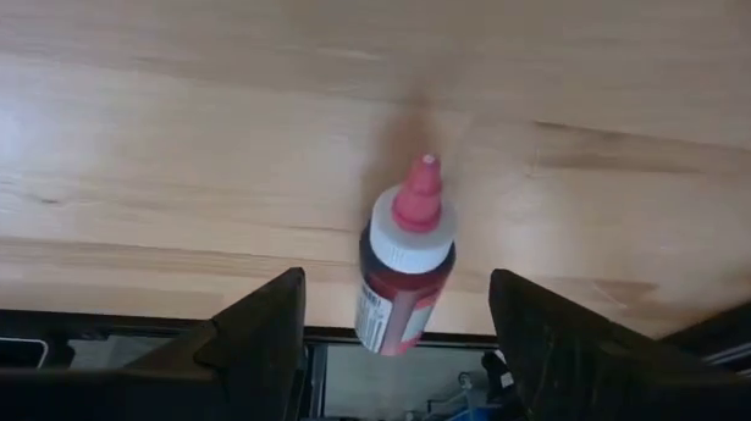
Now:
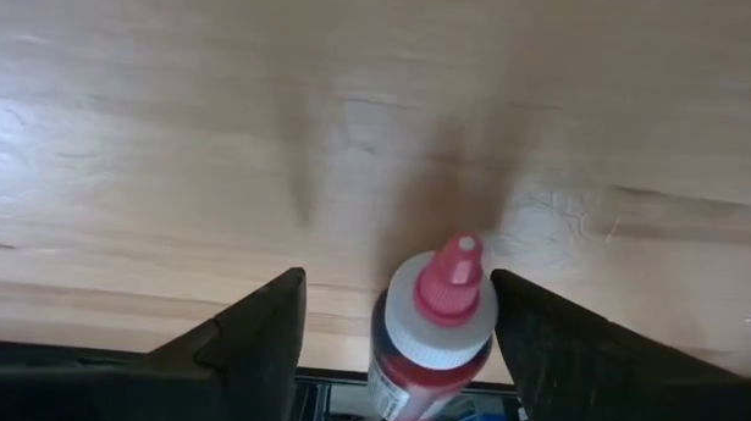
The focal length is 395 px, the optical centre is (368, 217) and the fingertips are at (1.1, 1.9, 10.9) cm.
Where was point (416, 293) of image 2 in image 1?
[394, 209]
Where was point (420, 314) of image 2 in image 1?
[398, 224]
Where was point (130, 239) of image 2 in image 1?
[156, 189]
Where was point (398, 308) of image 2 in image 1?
[381, 221]
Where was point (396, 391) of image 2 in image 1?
[380, 304]
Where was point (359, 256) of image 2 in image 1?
[344, 196]
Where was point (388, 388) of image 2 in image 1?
[374, 305]
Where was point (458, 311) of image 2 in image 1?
[427, 217]
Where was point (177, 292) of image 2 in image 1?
[196, 244]
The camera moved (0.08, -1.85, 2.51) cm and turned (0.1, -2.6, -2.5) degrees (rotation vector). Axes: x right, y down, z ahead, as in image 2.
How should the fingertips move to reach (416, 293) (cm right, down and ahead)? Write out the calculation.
In image 1: (394, 209)
Lens distortion: small
Without the rotation = (394, 209) rotated by (-0.1, 2.6, 2.5) degrees = (412, 211)
Shift in y = 211 − 293 = -82 px
Pixels from centre = 211 − 217 = -6 px
Depth = (focal length × move down − pixels from centre × move ahead) ÷ shift = (395 × (-1.85) − (-6) × 2.51) ÷ (-82) = (-730.75 − (-15.06)) ÷ (-82) = -715.69 ÷ (-82) = 8.7 cm
Right of the camera = (x − centre x) × depth ÷ focal length = (416 − 368) × 8.7 ÷ 395 = 1.1 cm
Down from the camera = (y − centre y) × depth ÷ focal length = (293 − 217) × 8.7 ÷ 395 = 1.7 cm
From the fingertips = (right, down, depth) − fingertips = (1.1, 1.7, 8.7) − (1.1, 1.9, 10.9) = (0.0, -0.2, -2.2) cm
Between the fingers? yes
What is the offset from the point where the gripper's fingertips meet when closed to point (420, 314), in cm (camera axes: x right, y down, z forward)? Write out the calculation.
In image 1: (398, 224)
Lens distortion: small
Without the rotation = (398, 224) rotated by (-0.1, 2.6, 2.5) degrees = (416, 226)
Shift in y = 226 − 314 = -88 px
Pixels from centre = 226 − 217 = 9 px
Depth = (focal length × move down − pixels from centre × move ahead) ÷ shift = (395 × (-1.85) − 9 × 2.51) ÷ (-88) = (-730.75 − 22.59) ÷ (-88) = -753.34 ÷ (-88) = 8.6 cm
Right of the camera = (x − centre x) × depth ÷ focal length = (420 − 368) × 8.6 ÷ 395 = 1.1 cm
Down from the camera = (y − centre y) × depth ÷ focal length = (314 − 217) × 8.6 ÷ 395 = 2.1 cm
From the fingertips = (right, down, depth) − fingertips = (1.1, 2.1, 8.6) − (1.1, 1.9, 10.9) = (0.0, 0.2, -2.3) cm
Between the fingers? yes
